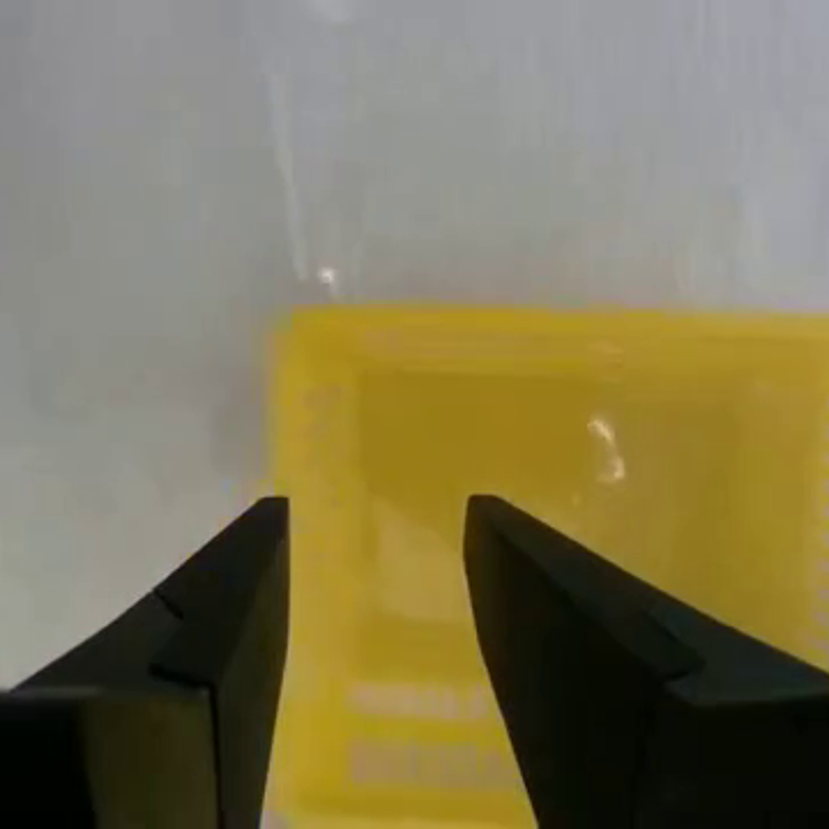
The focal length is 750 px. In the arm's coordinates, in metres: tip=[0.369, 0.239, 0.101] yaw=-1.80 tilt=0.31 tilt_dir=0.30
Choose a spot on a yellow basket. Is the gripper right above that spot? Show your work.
Yellow basket: pixel (675, 507)
Where the gripper would land: (422, 450)
Gap right in the image ≈ 0.069 m
Gap up in the image ≈ -0.015 m
Image right, in the arm's axes = (cos(yaw), sin(yaw)) = (cos(-1.80), sin(-1.80)) = (-0.227, -0.974)
Image up, in the arm's axes = (-sin(yaw), cos(yaw)) = (0.974, -0.227)
Move = gap right * image right + gap up * image up = 0.069 * (-0.227, -0.974) + (-0.015) * (0.974, -0.227) = (-0.030, -0.064) m
New position = tip + move = (0.369, 0.239) + (-0.030, -0.064) = (0.339, 0.175) m
Distance to move = sqrt((-0.030)^2 + (-0.064)^2) = 0.071 m
Lined up (within 0.02 m)? 0.071 >= 0.02, so no
